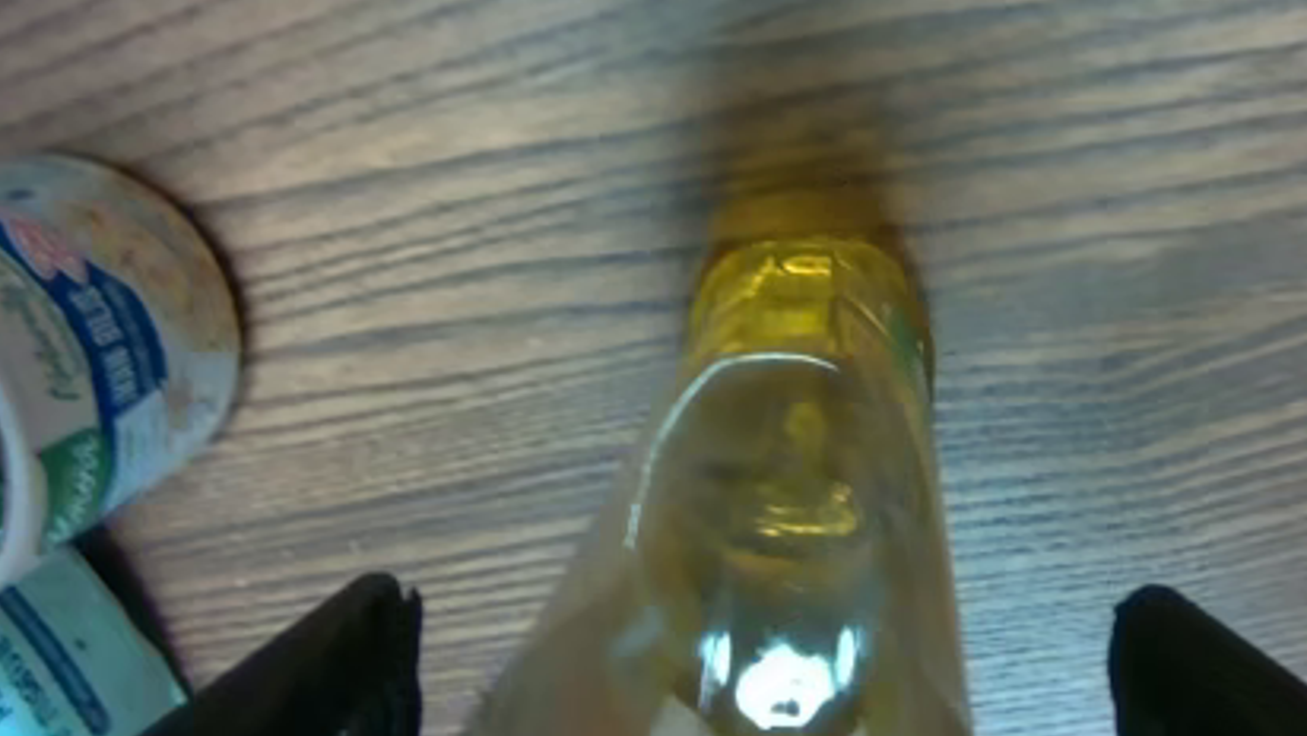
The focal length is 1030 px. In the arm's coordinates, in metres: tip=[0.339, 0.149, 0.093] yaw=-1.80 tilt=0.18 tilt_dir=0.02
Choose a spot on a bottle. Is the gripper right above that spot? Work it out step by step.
Bottle: pixel (11, 296)
Spot straight below the gripper: (820, 308)
Gap right in the image ≈ -0.119 m
Gap up in the image ≈ 0.014 m
Image right, in the arm's axes = (cos(yaw), sin(yaw)) = (cos(-1.80), sin(-1.80)) = (-0.227, -0.974)
Image up, in the arm's axes = (-sin(yaw), cos(yaw)) = (0.974, -0.227)
Move = gap right × image right + gap up × image up = -0.119 × (-0.227, -0.974) + 0.014 × (0.974, -0.227) = (0.041, 0.113) m
Goal = tip + move = (0.339, 0.149) + (0.041, 0.113) = (0.380, 0.262) m
Length of the move = √(0.041² + 0.113²) = 0.120 m
Lined up (within 0.02 m)? 0.120 ≥ 0.02, so no
